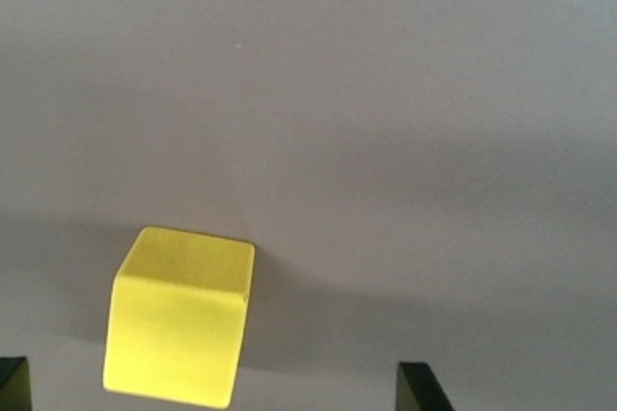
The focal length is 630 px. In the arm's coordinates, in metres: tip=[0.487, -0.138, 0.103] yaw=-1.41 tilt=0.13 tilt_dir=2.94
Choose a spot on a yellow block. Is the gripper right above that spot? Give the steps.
Yellow block: pixel (182, 284)
Going straight down, the gripper lands at: (244, 227)
Offset right in the picture ≈ -0.020 m
Offset up in the picture ≈ -0.005 m
Picture right, in the arm's axes = (cos(yaw), sin(yaw)) = (cos(-1.41), sin(-1.41)) = (0.160, -0.987)
Picture up, in the arm's axes = (-sin(yaw), cos(yaw)) = (0.987, 0.160)
Move = offset right * picture right + offset up * picture up = -0.020 * (0.160, -0.987) + (-0.005) * (0.987, 0.160) = (-0.008, 0.019) m
Goal = tip + move = (0.487, -0.138) + (-0.008, 0.019) = (0.479, -0.119) m
Length of the move = sqrt((-0.008)^2 + 0.019^2) = 0.021 m
Lined up (within 0.02 m)? 0.021 >= 0.02, so no
